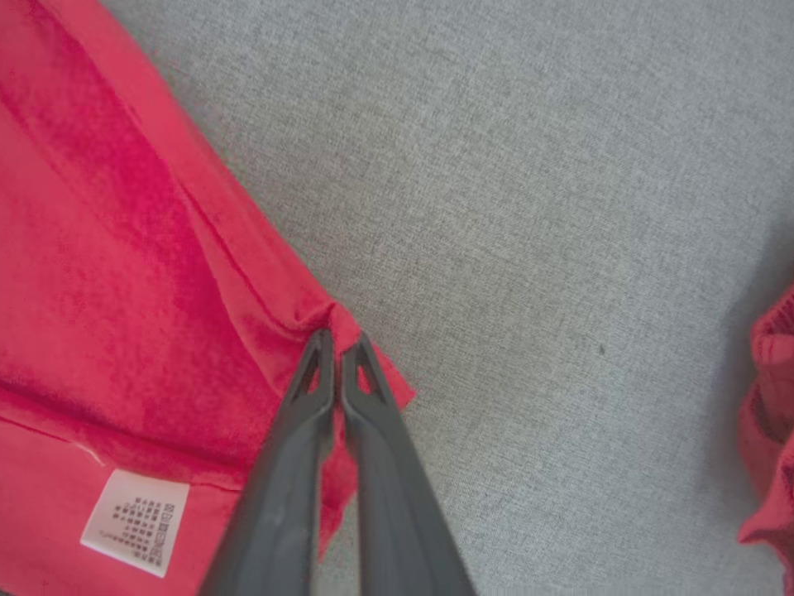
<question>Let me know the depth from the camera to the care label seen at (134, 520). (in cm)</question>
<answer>The camera is 11.8 centimetres from the care label seen at (134, 520).</answer>
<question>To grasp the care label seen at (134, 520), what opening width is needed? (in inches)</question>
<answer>Around 1.0 inches across.</answer>
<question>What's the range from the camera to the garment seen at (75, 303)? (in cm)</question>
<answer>Estimated at 13.3 centimetres.</answer>
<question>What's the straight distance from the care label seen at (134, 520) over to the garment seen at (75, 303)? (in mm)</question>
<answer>Best guess: 71 millimetres.</answer>
